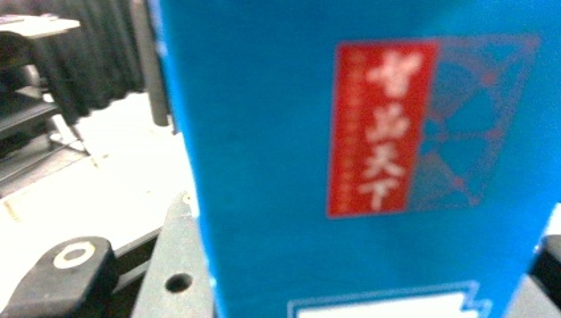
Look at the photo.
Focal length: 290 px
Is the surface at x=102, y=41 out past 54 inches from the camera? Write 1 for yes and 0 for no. 1
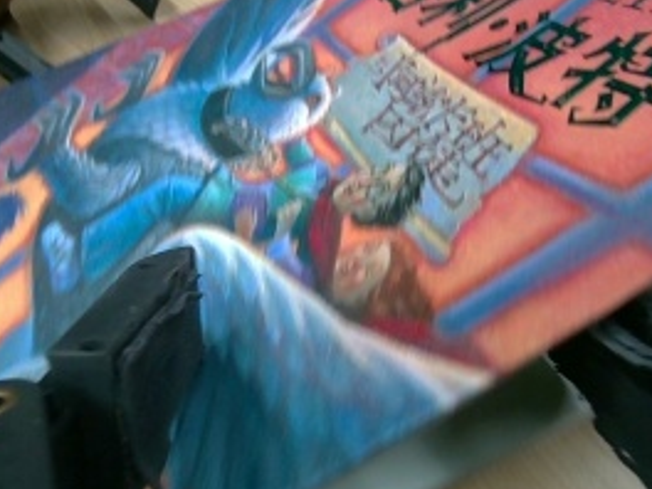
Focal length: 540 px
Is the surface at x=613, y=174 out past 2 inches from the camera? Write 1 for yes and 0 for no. 1
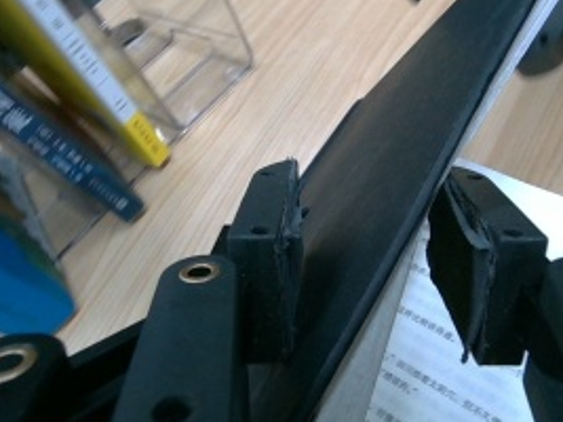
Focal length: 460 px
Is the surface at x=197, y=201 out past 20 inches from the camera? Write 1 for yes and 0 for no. 0
